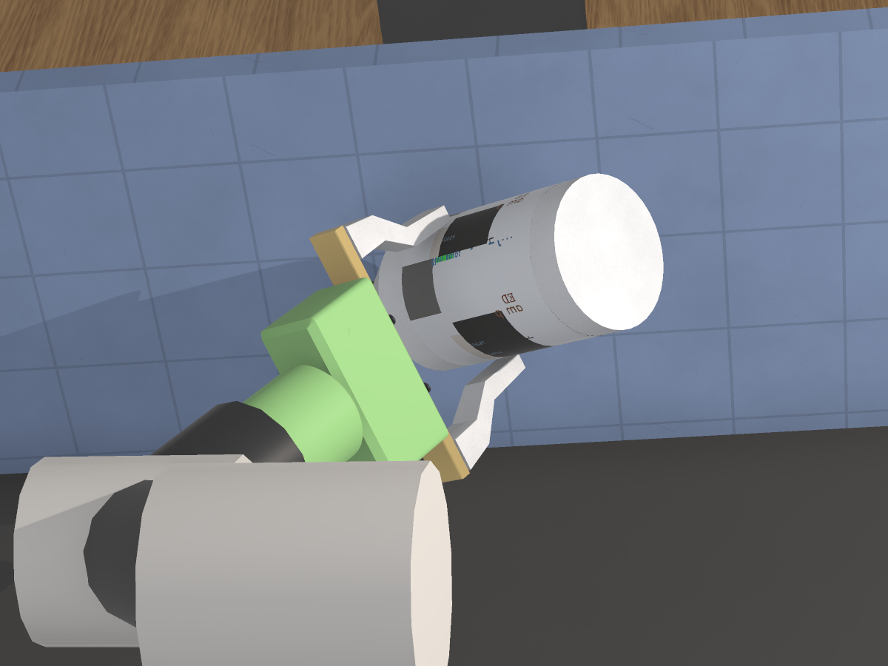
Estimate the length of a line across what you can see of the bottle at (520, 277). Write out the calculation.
Real size ≈ 6.8 cm
Endpoints: (499, 200), (540, 348)
Size in the image = √((540 − 499)² + (348 − 200)²) = 154 px
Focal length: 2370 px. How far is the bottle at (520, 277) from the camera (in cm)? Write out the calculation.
Distance from the camera = focal length × real size ÷ size in the image = 2370 × 6.8 ÷ 154 = 104.6 cm
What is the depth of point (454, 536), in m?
1.161
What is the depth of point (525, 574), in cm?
113.3
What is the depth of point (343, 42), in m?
3.103
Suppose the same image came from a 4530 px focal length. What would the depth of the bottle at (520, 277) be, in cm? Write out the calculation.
Distance from the camera = focal length × real size ÷ size in the image = 4530 × 6.8 ÷ 154 = 200.0 cm
